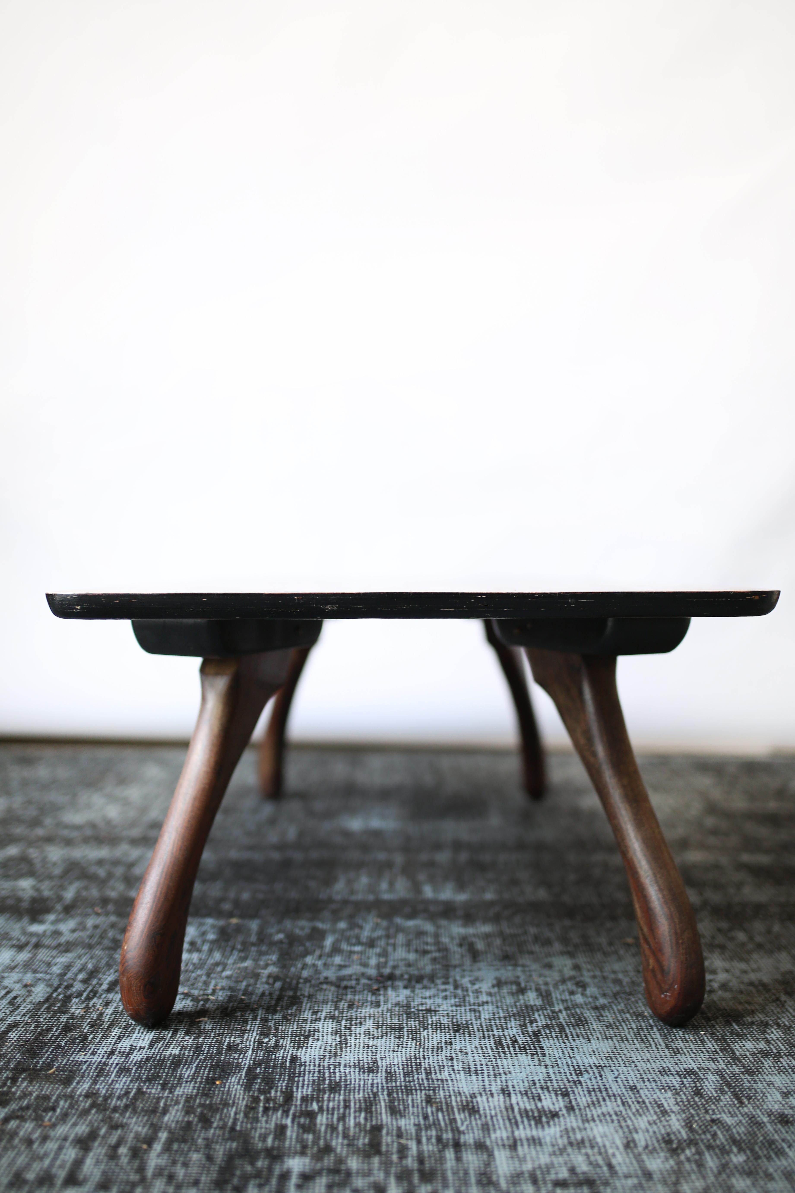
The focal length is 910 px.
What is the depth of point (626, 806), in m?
0.777
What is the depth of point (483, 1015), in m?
0.765
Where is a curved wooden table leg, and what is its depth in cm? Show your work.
Location: (191, 829)
Edge pixels: (130, 1015), (248, 657)
Size in pixels = sqrt((248 - 130)**2 + (1015 - 657)**2) = 377 px
Physical size ~ 31.0 cm
Depth = focal length * physical size / size in pixels = 910 * 31.0 / 377 = 74.8 cm
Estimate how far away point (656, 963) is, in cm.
74.4
